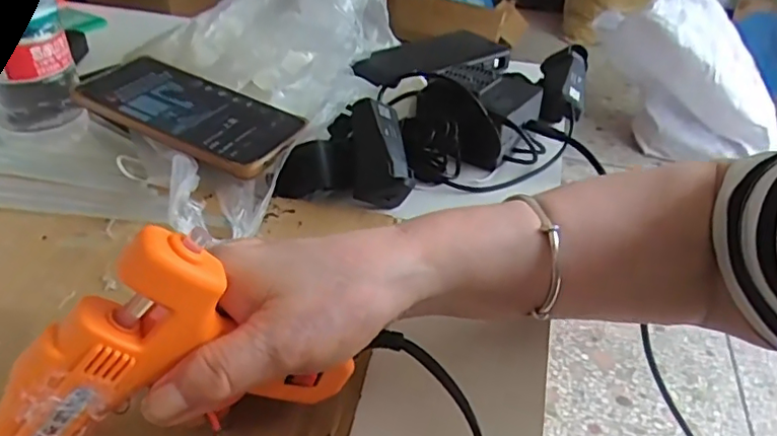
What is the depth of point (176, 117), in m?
0.444
